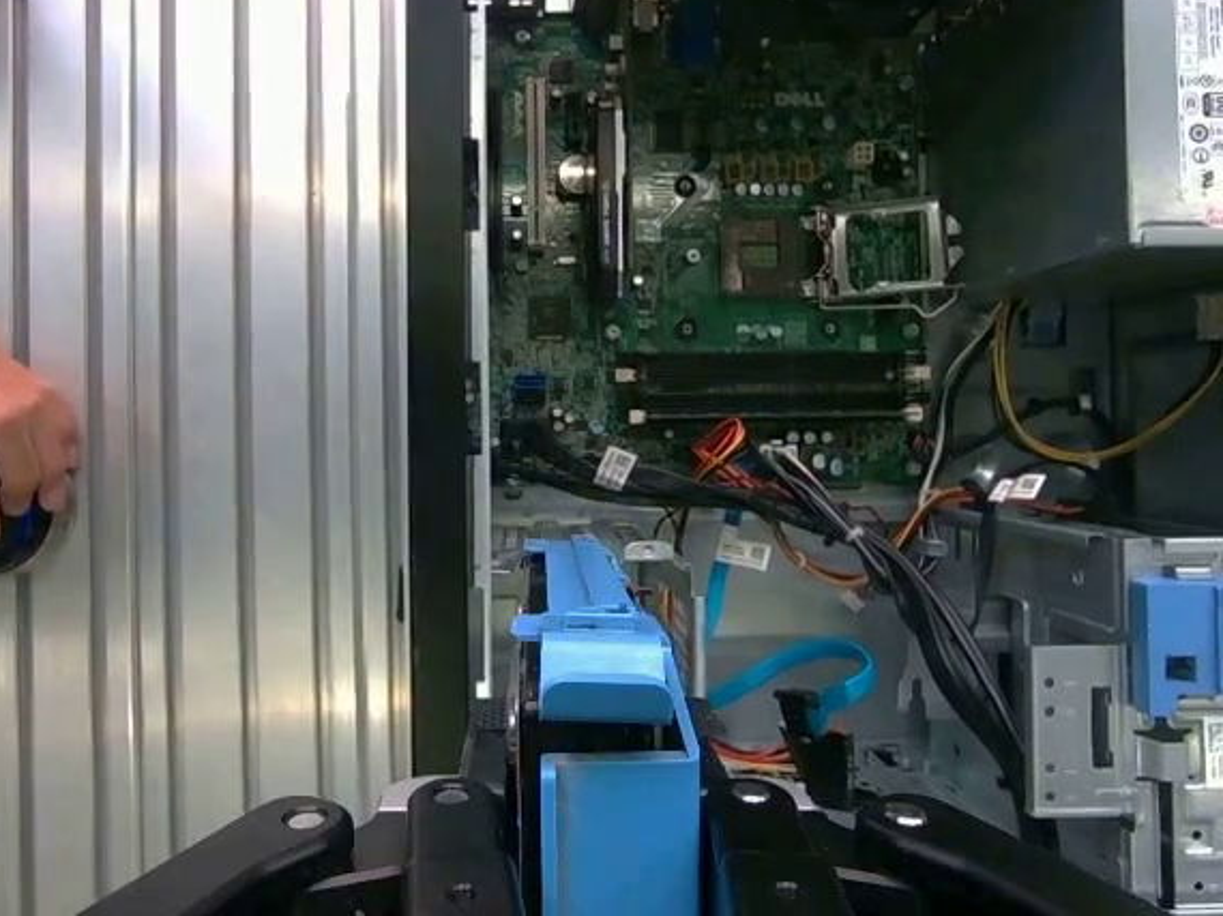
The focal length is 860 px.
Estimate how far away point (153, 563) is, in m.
0.454
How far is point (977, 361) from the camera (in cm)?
45.3
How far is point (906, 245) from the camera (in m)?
0.446
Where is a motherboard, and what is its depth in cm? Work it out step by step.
Pixel: (672, 176)
Edges: (705, 429), (711, 54)
Apparent size = sqrt((711 - 705)^2 + (429 - 54)^2) = 375 px
Real size: about 19.8 cm
Distance from the camera = focal length * real size / apparent size = 860 * 19.8 / 375 = 45.4 cm
